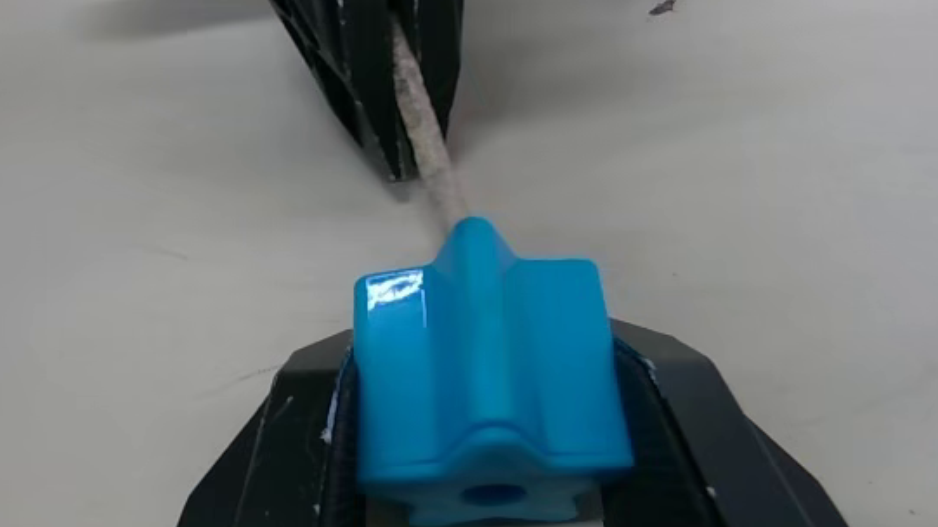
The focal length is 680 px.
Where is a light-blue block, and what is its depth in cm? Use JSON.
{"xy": [491, 420], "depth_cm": 7.2}
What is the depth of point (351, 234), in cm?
11.8
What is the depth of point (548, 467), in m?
0.072
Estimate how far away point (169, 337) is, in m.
0.109
